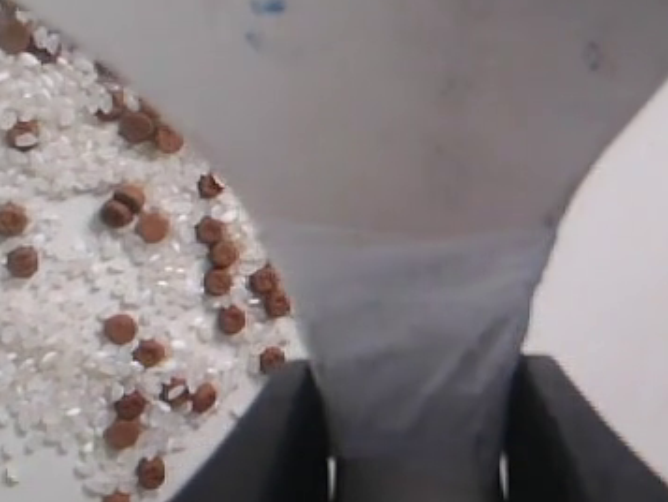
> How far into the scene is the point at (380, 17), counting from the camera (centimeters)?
9.3
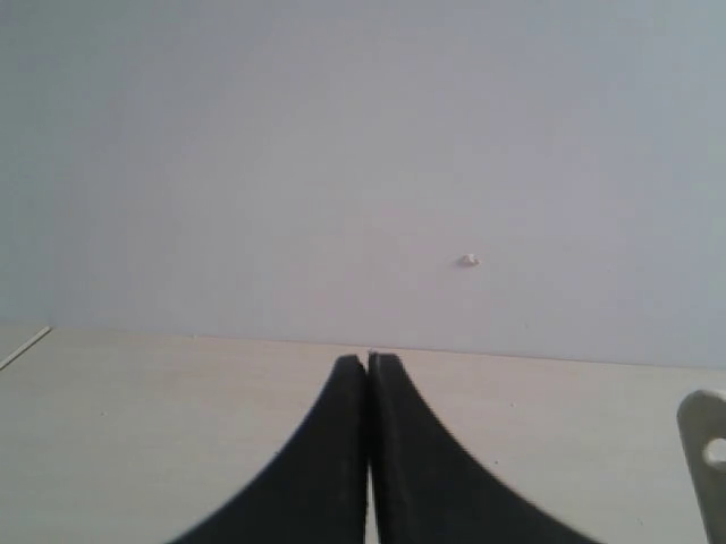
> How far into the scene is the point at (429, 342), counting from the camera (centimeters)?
69.1
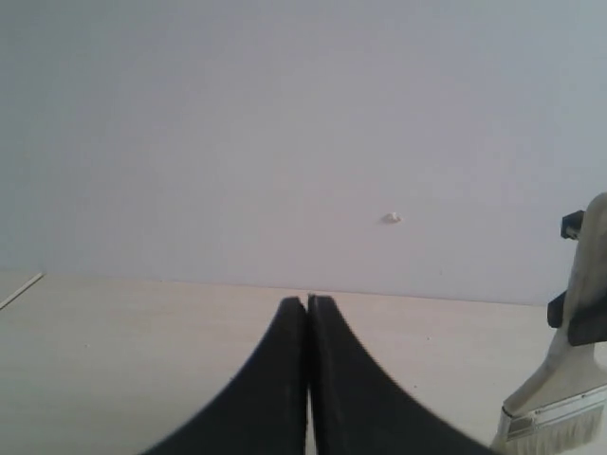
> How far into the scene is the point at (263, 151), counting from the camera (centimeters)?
61.1
